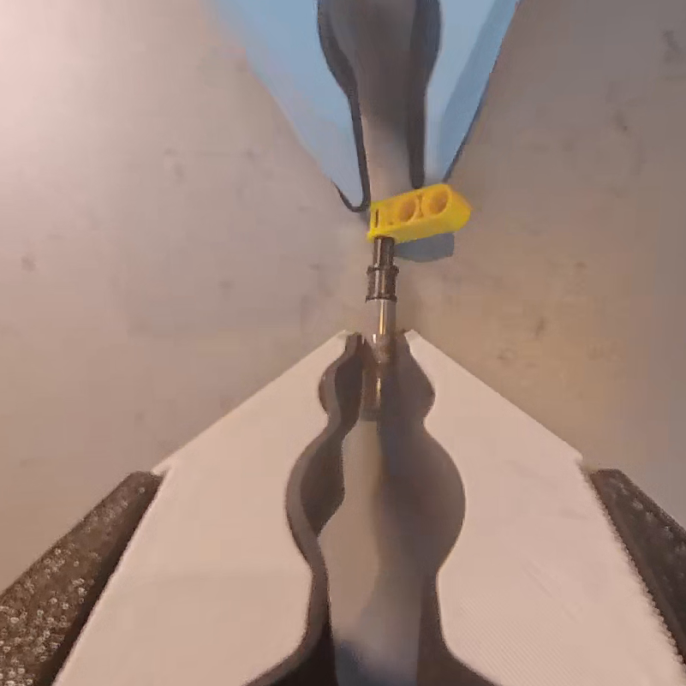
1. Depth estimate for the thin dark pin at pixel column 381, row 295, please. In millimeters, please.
That's 154 mm.
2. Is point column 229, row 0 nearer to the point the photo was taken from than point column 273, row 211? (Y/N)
Y.
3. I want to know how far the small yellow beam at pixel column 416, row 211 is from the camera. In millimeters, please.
Close to 151 mm.
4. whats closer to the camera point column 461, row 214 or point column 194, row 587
Going with point column 194, row 587.
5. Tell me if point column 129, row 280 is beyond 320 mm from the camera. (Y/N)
N.
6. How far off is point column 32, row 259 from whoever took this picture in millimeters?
Looks like 167 mm.
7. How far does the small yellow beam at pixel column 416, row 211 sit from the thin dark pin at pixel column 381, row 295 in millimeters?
19 mm
